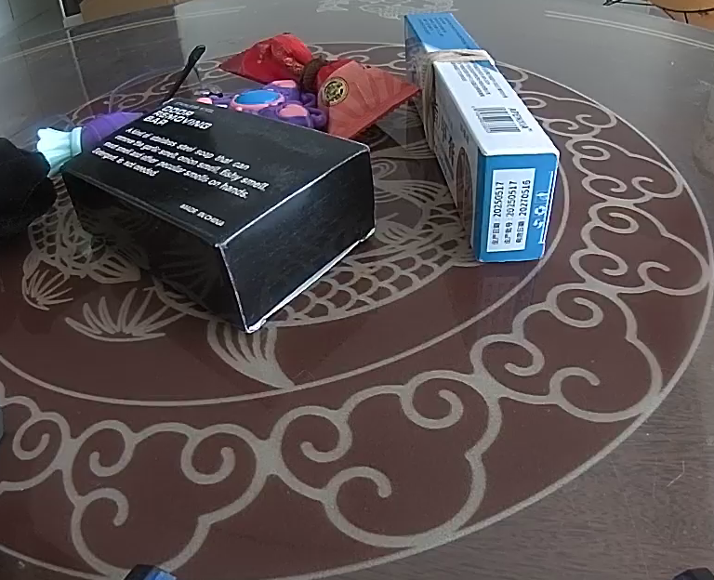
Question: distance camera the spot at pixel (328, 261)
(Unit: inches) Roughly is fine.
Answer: 7 in.

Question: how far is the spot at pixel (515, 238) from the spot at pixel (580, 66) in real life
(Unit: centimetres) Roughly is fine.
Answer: 21 cm.

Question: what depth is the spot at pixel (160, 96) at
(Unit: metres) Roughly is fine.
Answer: 0.32 m.

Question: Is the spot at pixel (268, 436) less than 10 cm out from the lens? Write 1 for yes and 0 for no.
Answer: 0

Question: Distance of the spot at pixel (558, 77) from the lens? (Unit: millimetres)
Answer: 300 mm.

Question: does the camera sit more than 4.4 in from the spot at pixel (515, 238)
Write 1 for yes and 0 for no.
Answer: 1

